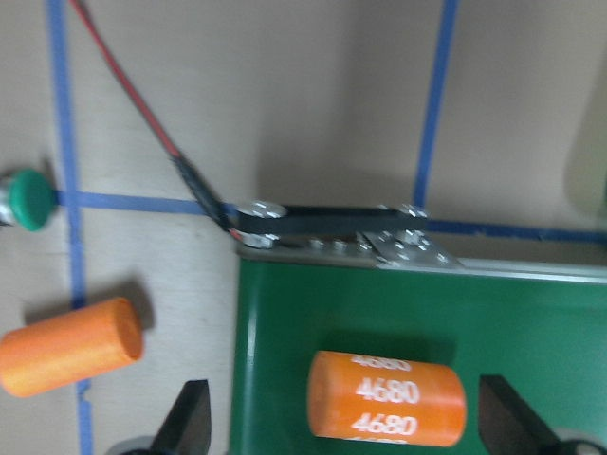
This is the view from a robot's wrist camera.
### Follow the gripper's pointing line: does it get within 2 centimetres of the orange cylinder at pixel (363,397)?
no

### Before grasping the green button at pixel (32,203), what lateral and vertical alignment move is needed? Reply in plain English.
The end effector points straight at the green button at pixel (32,203) after shifting 17.8 centimetres left and 6.1 centimetres up.

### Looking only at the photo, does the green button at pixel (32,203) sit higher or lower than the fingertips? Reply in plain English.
In the photo, the green button at pixel (32,203) appears higher than the fingertips.

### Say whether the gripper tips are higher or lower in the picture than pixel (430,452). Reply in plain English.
In the picture, the gripper tips appear higher than pixel (430,452).

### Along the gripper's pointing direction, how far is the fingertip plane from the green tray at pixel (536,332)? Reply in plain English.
Moving straight along its axis, the tool tip reaches the level of the green tray at pixel (536,332) after 12.5 centimetres.

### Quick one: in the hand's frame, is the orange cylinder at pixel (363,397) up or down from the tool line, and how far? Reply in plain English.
The TCP, moving up or down in the gripper frame to center on the orange cylinder at pixel (363,397), needs to go 4.4 centimetres down.

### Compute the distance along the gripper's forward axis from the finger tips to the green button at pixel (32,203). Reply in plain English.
Projected onto the approach axis, the distance from the fingertips to the green button at pixel (32,203) comes to 11.0 centimetres.

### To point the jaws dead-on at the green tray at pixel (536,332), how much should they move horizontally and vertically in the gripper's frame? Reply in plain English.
To line the gripper up with the green tray at pixel (536,332) in its own frame, it should move 13.7 centimetres right and 2.4 centimetres down.

